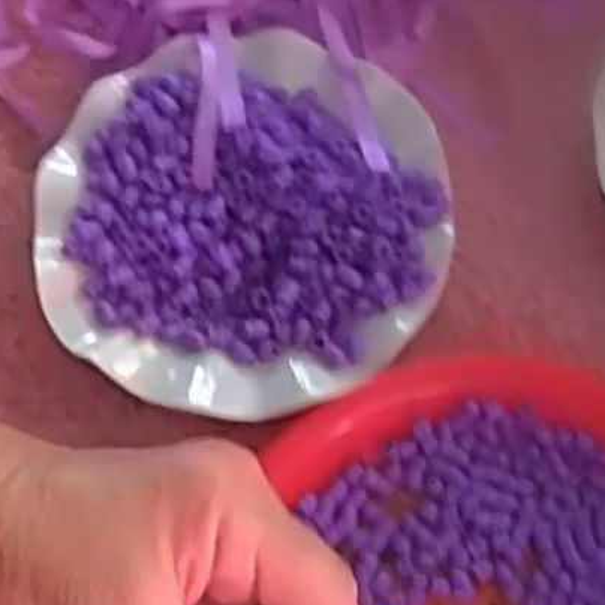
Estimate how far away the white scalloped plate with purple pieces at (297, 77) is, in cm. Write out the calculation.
Endpoints: (33, 227), (453, 227)
Real size ~ 19.3 cm
Size in the image = 453 - 33 = 420 px
Focal length ~ 1060 px
Depth = focal length * real size / size in the image = 1060 * 19.3 / 420 = 48.7 cm
